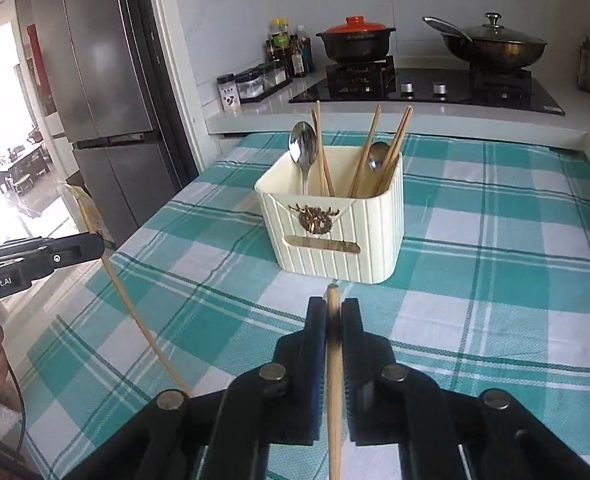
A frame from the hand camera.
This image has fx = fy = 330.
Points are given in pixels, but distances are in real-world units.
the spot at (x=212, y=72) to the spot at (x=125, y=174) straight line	0.609 m
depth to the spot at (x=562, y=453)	0.039 m
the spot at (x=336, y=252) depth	0.386 m
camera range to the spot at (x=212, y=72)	0.926 m
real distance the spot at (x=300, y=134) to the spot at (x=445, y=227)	0.248 m
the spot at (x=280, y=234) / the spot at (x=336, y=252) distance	0.072 m
